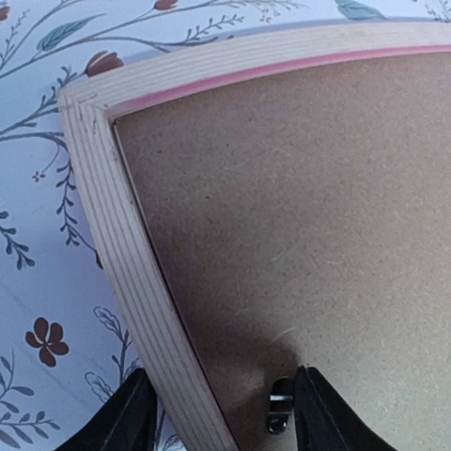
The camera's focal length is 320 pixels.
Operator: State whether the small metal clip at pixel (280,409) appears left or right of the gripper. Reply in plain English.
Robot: The small metal clip at pixel (280,409)? right.
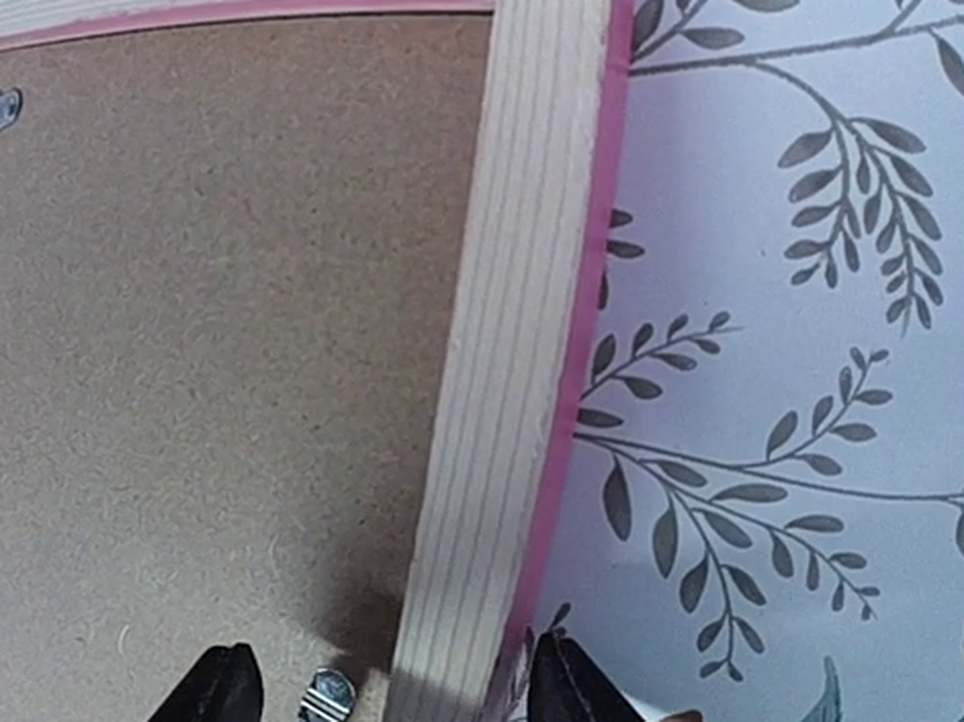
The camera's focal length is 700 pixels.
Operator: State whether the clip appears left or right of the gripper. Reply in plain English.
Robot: The clip? left.
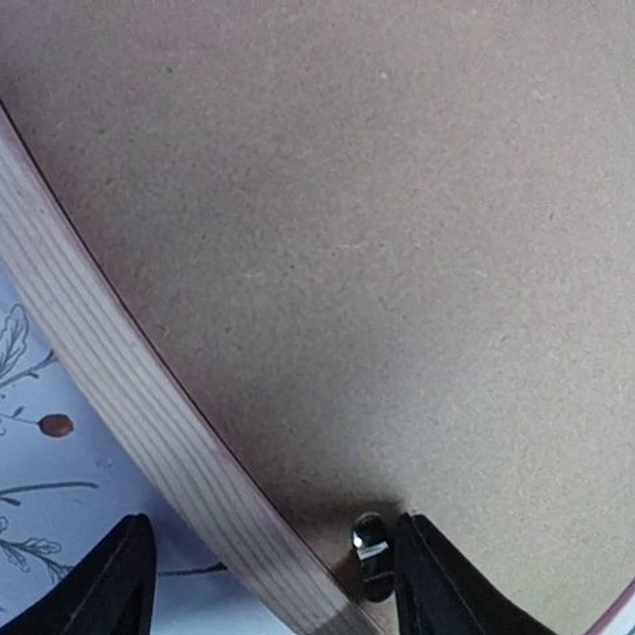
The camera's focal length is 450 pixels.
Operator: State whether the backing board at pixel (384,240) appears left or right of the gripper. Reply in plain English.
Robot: The backing board at pixel (384,240)? right.
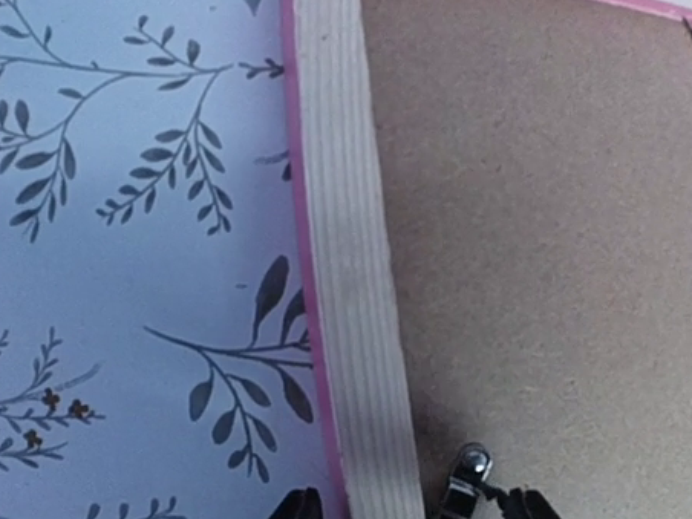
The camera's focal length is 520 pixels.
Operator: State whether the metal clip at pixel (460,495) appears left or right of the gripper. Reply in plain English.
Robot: The metal clip at pixel (460,495)? right.
